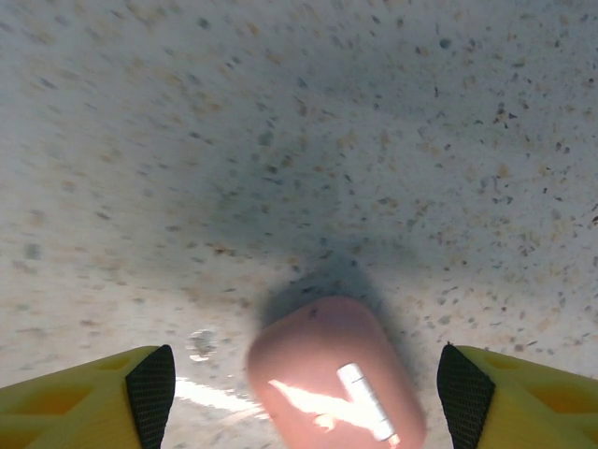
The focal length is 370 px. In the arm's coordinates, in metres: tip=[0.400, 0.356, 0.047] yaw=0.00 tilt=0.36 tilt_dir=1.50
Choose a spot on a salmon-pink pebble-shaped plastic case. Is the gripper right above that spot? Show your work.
Salmon-pink pebble-shaped plastic case: pixel (332, 375)
Going straight down, the gripper lands at: (304, 340)
Error right in the picture ≈ 0.008 m
Error up in the picture ≈ -0.010 m
Picture right, in the arm's axes = (cos(yaw), sin(yaw)) = (cos(0.00), sin(0.00)) = (1.000, 0.000)
Picture up, in the arm's axes = (-sin(yaw), cos(yaw)) = (0.000, 1.000)
Move = error right * picture right + error up * picture up = 0.008 * (1.000, 0.000) + (-0.010) * (0.000, 1.000) = (0.008, -0.010) m
Goal = tip + move = (0.400, 0.356) + (0.008, -0.010) = (0.408, 0.346) m
Distance to move = sqrt(0.008^2 + (-0.010)^2) = 0.013 m
Lined up (within 0.02 m)? 0.013 < 0.02, so yes
